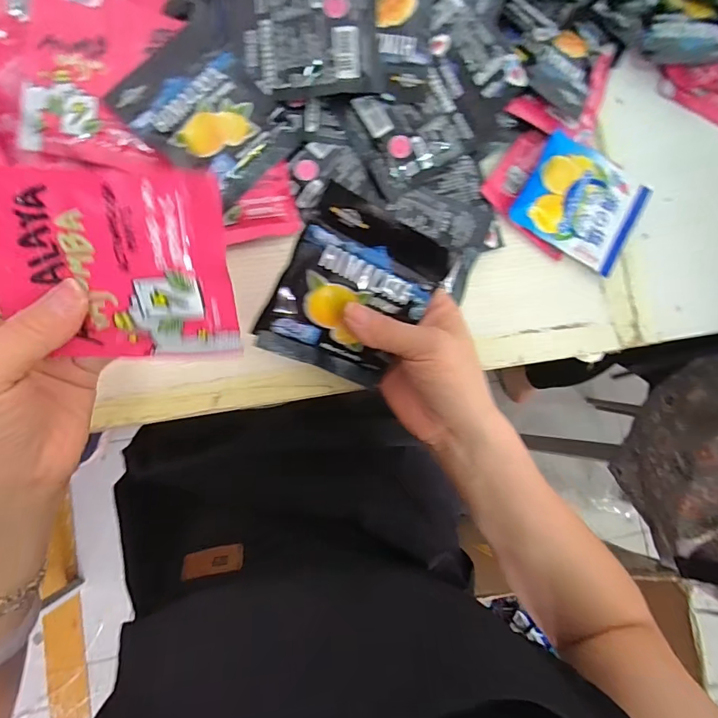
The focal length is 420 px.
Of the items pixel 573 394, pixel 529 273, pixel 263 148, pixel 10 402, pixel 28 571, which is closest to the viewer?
pixel 10 402

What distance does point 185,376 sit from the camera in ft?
1.006

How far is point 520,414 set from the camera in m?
1.155

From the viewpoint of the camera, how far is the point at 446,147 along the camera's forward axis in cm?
33.2

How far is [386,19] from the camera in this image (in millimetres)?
308

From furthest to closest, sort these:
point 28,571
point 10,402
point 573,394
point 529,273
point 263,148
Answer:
point 573,394 > point 529,273 > point 263,148 > point 28,571 > point 10,402

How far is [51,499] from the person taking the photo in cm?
21.3

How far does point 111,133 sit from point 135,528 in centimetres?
33.3

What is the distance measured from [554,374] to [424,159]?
70.1 centimetres

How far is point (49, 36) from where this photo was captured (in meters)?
0.283

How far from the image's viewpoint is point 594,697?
21.1 centimetres

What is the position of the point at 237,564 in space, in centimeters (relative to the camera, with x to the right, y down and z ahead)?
(-10.7, 18.0, 37.3)

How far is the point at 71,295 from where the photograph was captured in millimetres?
186

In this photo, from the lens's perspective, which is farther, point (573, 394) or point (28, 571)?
point (573, 394)

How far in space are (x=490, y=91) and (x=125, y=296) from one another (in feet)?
1.013

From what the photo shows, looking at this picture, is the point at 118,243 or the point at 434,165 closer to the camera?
the point at 118,243

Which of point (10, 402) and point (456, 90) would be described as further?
point (456, 90)

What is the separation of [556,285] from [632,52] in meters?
0.235

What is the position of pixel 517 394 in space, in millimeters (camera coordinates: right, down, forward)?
(381, 86, 1021)

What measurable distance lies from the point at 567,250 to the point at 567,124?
10.9 centimetres

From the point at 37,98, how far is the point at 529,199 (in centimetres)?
35.9

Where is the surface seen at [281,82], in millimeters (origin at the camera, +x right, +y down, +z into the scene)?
(-55, -199, 305)

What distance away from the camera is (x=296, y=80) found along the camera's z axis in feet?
0.998
